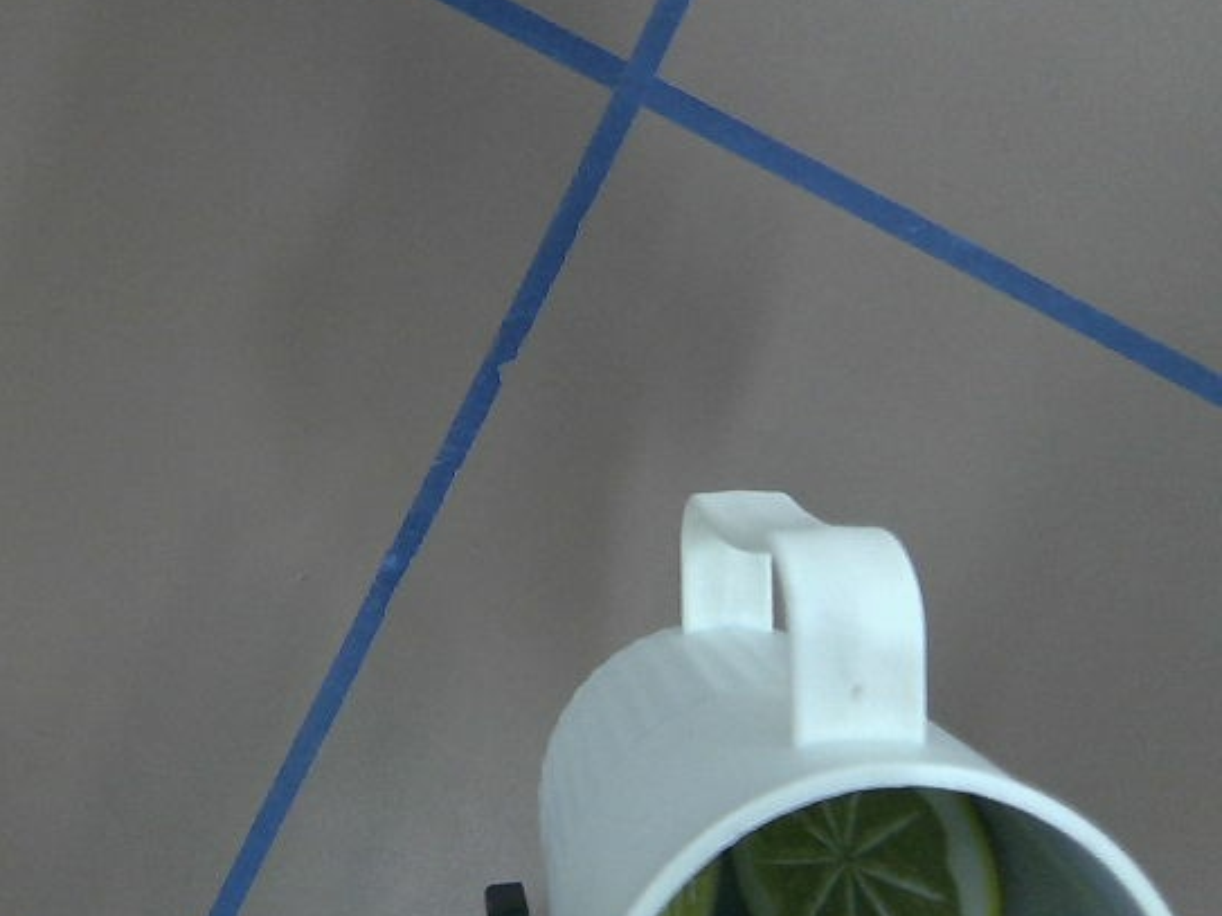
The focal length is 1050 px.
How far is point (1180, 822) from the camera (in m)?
0.426
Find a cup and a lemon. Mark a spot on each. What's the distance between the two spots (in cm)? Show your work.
Cup: at (734, 719), depth: about 15.1 cm
Lemon: at (874, 881), depth: about 17.6 cm
Difference in the image plane: about 4.5 cm
Depth difference = 17.6 - 15.1 = 2.5 cm
Total distance = sqrt(difference in the image plane^2 + depth difference^2) = sqrt(4.5^2 + 2.5^2) = 5.1 cm
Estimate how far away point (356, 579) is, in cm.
37.8
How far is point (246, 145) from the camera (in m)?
0.336
